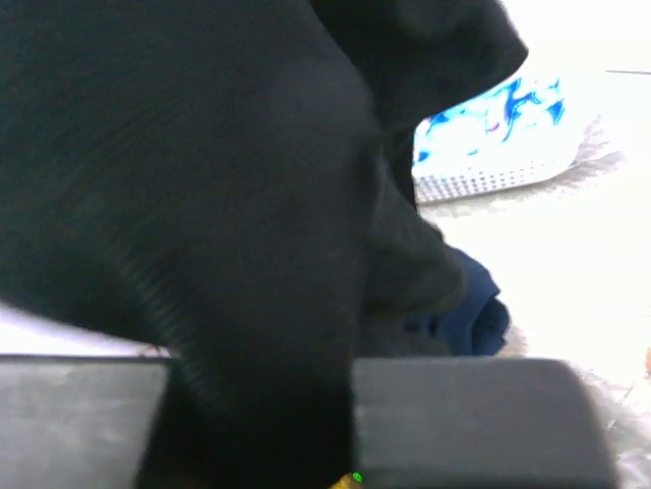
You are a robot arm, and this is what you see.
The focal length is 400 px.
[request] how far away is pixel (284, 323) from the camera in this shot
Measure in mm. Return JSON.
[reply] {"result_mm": 76}
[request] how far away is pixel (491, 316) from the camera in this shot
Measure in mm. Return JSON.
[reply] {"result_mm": 360}
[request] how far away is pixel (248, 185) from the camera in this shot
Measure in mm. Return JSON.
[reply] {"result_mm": 77}
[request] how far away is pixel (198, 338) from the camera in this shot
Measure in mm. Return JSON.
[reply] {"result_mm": 69}
